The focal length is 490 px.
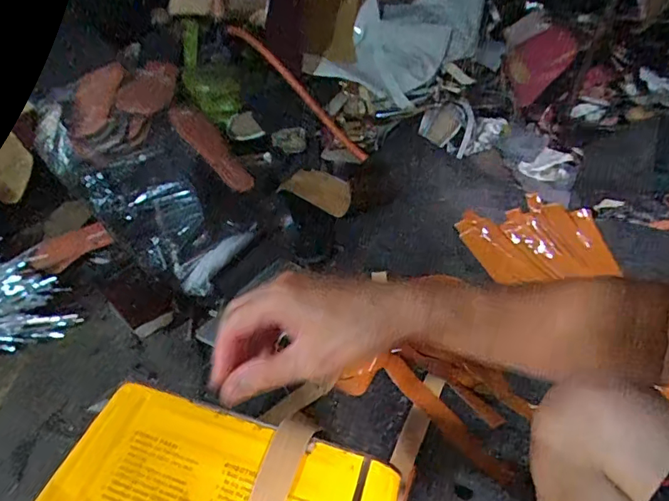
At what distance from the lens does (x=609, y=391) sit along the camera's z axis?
15.79 inches

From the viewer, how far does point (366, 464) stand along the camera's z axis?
0.348 metres

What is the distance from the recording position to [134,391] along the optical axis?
1.282ft

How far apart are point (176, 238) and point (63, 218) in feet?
0.782

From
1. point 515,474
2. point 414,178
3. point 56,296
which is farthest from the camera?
point 414,178

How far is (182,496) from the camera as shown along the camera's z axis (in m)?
0.337

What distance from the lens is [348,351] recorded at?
330 millimetres

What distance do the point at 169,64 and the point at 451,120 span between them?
0.665 metres

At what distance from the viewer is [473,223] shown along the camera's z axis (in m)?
0.907

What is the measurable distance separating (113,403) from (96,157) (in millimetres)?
654

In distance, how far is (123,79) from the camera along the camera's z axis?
3.241ft

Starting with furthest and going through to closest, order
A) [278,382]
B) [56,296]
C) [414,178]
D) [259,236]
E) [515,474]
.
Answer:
[414,178] → [259,236] → [56,296] → [515,474] → [278,382]

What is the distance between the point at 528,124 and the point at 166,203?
2.645ft

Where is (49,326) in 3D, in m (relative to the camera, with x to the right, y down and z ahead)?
(-0.450, 0.120, 0.778)

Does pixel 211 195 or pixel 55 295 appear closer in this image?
pixel 55 295

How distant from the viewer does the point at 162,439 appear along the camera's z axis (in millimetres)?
362

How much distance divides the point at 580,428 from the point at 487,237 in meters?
0.520

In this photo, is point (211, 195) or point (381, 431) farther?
point (211, 195)

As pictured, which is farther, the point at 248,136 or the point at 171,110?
the point at 248,136

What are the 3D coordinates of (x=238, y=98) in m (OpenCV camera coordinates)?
(-0.217, -0.346, 1.119)

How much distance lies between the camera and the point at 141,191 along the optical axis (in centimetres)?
90.2

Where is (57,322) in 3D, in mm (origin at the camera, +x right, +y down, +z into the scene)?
(-441, 115, 785)

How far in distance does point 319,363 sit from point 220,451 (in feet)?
0.341
